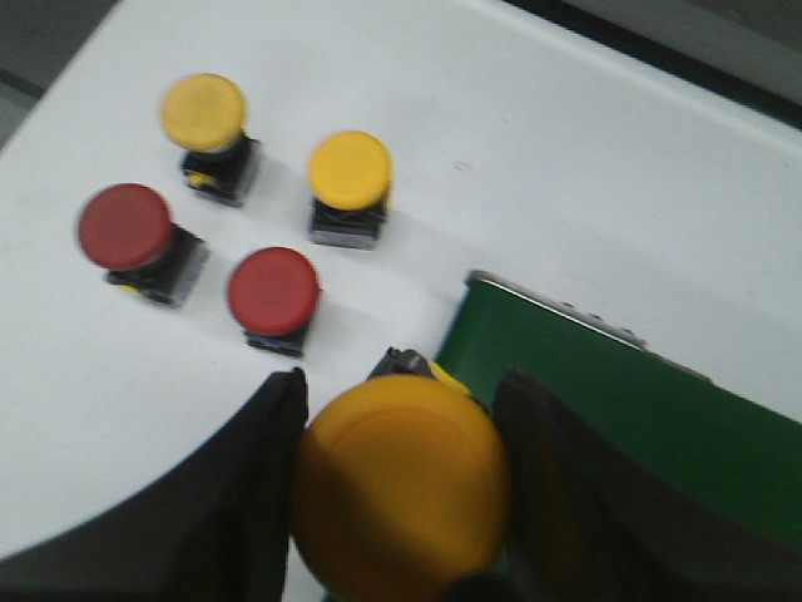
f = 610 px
<question>After a pan to centre the yellow-capped button at pixel <204, 105> that goes twice as far as needed, on which side of centre does the yellow-capped button at pixel <204, 105> end up, right or left?</question>
<answer>Right</answer>
<question>If rows were numbered upward starting from the bottom edge, which of the yellow-capped button at pixel <204, 105> or the red button at pixel <123, 226> would be in a lower-numbered row?</question>
<answer>The red button</answer>
<question>Once the picture is rotated 180 degrees, which would have the smaller top-origin y pixel value, the red button at pixel <123, 226> or the yellow-capped button at pixel <204, 105>?</question>
<answer>The red button</answer>
